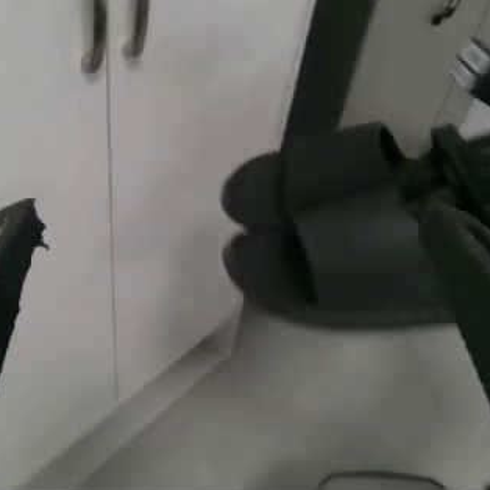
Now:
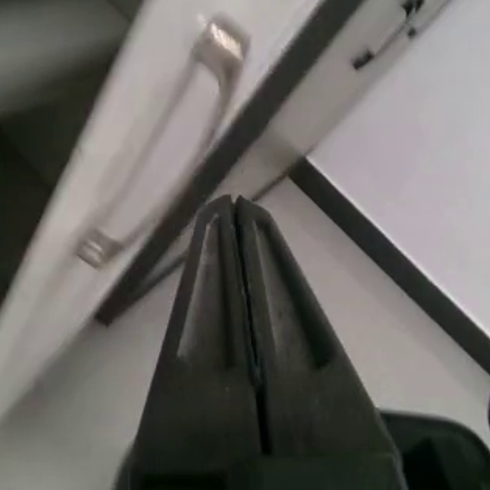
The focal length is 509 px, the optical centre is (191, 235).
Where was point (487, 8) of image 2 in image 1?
out of view
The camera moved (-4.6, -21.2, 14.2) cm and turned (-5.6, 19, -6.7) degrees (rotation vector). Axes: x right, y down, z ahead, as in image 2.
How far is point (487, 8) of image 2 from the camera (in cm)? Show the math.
Same point in image 1: out of view, so can't triangulate
Depth by eye ≈ 93.1 cm
